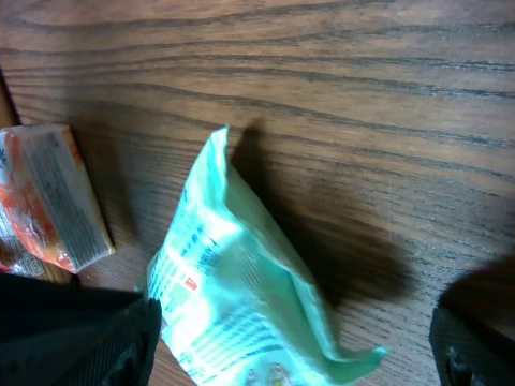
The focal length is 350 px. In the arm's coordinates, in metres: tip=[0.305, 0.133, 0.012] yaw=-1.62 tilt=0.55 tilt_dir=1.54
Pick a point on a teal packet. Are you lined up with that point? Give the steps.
Teal packet: at (249, 332)
Going straight down, the gripper lands at: (334, 274)
Gap right in the image ~ -0.016 m
Gap up in the image ~ -0.014 m
Image right, in the arm's axes = (cos(yaw), sin(yaw)) = (cos(-1.62), sin(-1.62)) = (-0.049, -0.999)
Image up, in the arm's axes = (-sin(yaw), cos(yaw)) = (0.999, -0.049)
Move = gap right * image right + gap up * image up = -0.016 * (-0.049, -0.999) + (-0.014) * (0.999, -0.049) = (-0.013, 0.017) m
New position = tip + move = (0.305, 0.133) + (-0.013, 0.017) = (0.292, 0.150) m
Distance to move = sqrt((-0.013)**2 + 0.017**2) = 0.021 m
Lined up (within 0.02 m)? 0.021 >= 0.02, so no
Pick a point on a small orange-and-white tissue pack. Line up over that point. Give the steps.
Small orange-and-white tissue pack: at (41, 182)
Going straight down, the gripper lands at: (334, 274)
Gap right in the image ~ -0.145 m
Gap up in the image ~ 0.005 m
Image right, in the arm's axes = (cos(yaw), sin(yaw)) = (cos(-1.62), sin(-1.62)) = (-0.049, -0.999)
Image up, in the arm's axes = (-sin(yaw), cos(yaw)) = (0.999, -0.049)
Move = gap right * image right + gap up * image up = -0.145 * (-0.049, -0.999) + 0.005 * (0.999, -0.049) = (0.012, 0.145) m
New position = tip + move = (0.305, 0.133) + (0.012, 0.145) = (0.317, 0.278) m
Distance to move = sqrt(0.012**2 + 0.145**2) = 0.145 m
Already lined up (within 0.02 m)? 0.145 >= 0.02, so no
